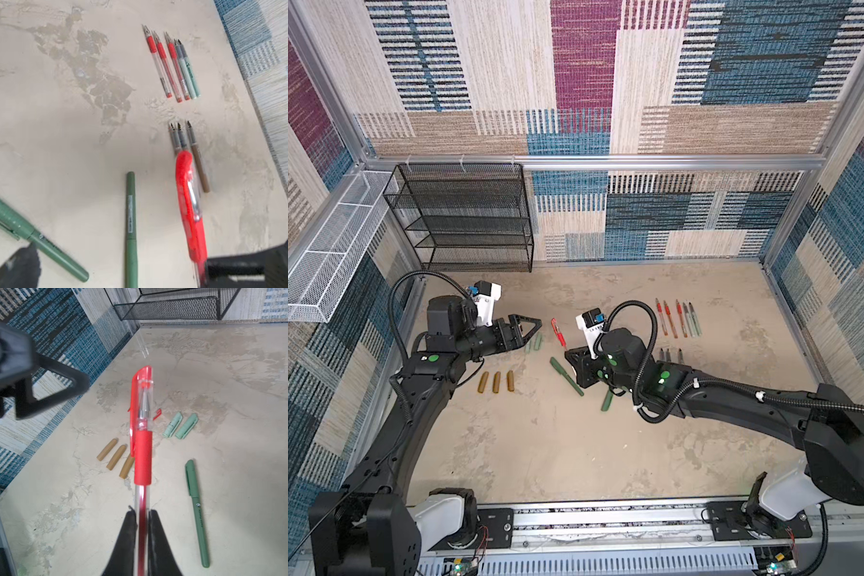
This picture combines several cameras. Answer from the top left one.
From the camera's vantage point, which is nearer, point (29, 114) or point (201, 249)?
point (201, 249)

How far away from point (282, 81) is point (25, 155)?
704mm

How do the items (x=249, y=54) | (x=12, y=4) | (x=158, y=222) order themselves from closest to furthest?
1. (x=12, y=4)
2. (x=158, y=222)
3. (x=249, y=54)

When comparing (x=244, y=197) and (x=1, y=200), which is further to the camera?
(x=244, y=197)

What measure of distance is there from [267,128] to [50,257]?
2.299 ft

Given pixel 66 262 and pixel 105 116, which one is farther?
pixel 105 116

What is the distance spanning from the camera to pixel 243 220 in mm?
601

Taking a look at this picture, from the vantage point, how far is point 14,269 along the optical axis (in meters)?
0.093

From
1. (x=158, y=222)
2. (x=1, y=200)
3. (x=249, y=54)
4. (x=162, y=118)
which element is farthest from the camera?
(x=249, y=54)

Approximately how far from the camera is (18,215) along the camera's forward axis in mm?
297

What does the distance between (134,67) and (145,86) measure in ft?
0.118

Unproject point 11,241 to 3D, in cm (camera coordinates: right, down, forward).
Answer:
(-12.6, 8.4, 29.9)

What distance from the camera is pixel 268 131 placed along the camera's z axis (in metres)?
0.831

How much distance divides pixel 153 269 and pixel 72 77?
0.263 meters

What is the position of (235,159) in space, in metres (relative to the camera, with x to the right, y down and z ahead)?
(0.197, 0.027, 0.639)

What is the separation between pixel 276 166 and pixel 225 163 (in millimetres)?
274

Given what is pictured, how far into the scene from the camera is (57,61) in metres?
0.382

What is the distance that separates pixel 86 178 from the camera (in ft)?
1.220

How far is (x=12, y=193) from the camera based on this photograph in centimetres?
30.8

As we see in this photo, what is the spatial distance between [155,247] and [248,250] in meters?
0.252

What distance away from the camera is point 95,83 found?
1.369ft

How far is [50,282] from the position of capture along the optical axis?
31.6 cm

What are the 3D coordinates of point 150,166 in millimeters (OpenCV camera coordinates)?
(10, 29, 453)
